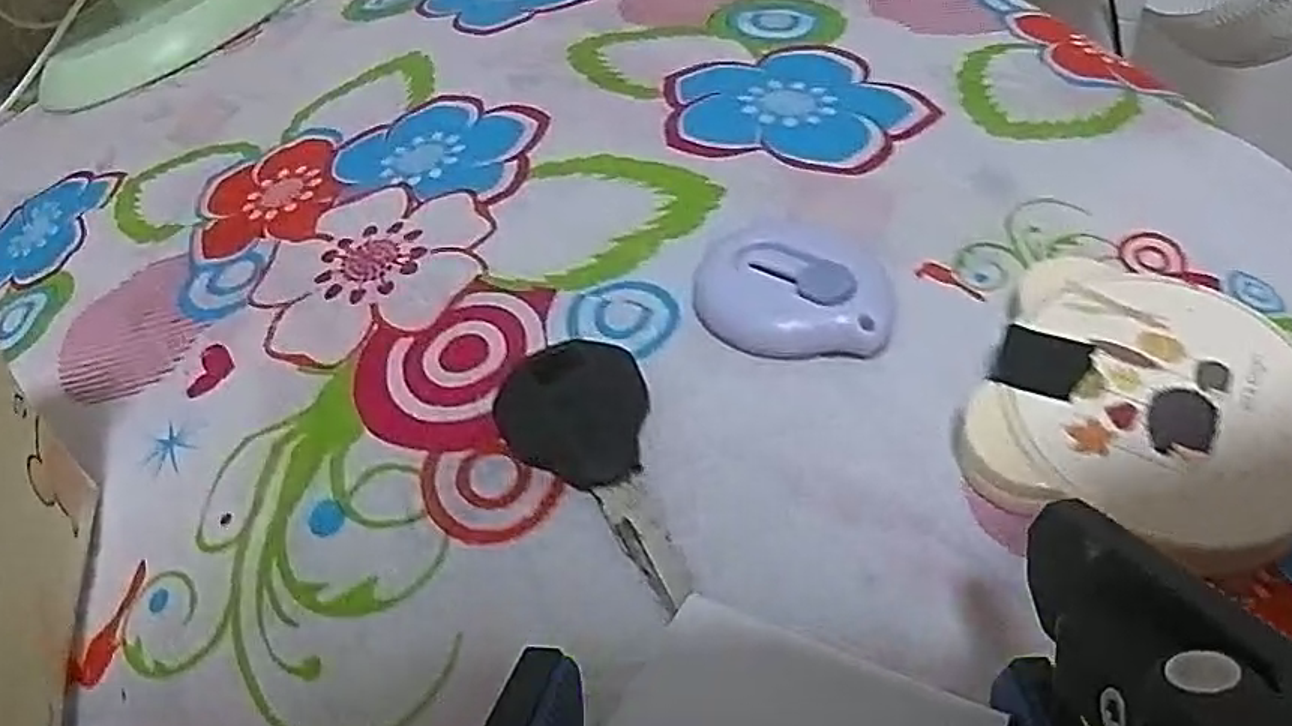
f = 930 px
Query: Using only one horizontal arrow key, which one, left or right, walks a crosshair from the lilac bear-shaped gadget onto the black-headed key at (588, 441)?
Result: Left
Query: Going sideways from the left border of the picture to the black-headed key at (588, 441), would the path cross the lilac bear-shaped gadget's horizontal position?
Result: No
